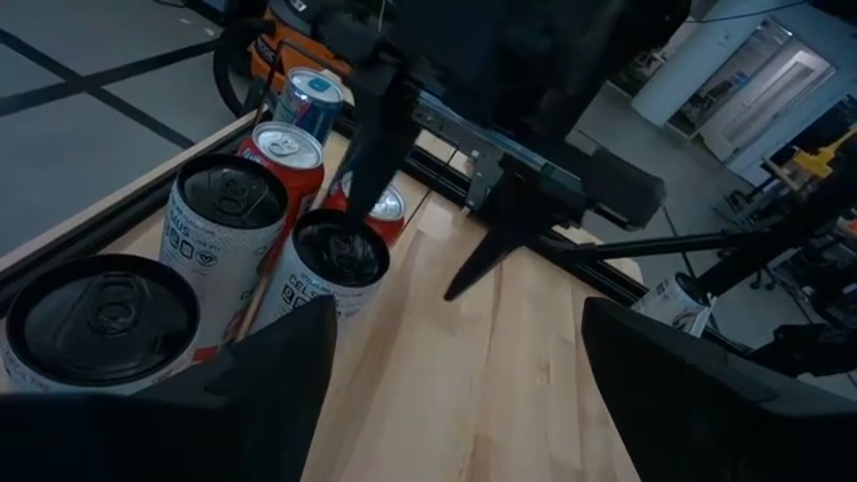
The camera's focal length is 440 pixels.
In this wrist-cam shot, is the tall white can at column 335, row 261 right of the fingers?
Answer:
No.
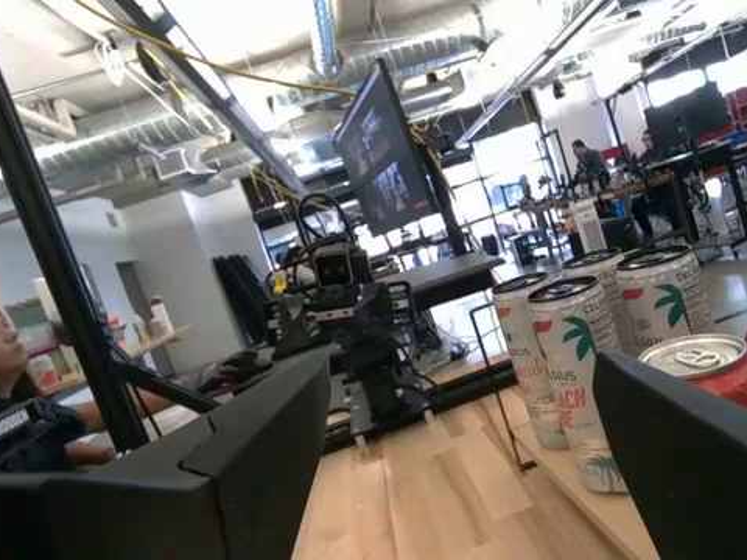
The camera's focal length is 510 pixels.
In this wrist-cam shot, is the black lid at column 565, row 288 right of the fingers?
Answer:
Yes.
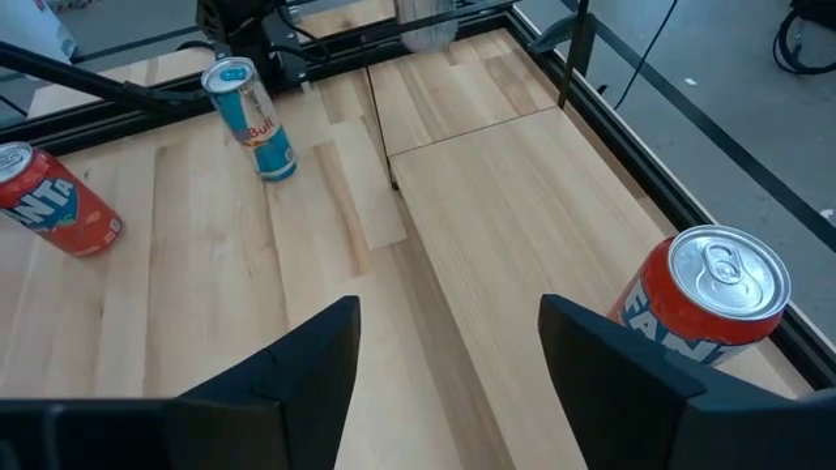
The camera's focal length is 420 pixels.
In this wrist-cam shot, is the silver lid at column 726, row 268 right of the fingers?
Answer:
Yes.
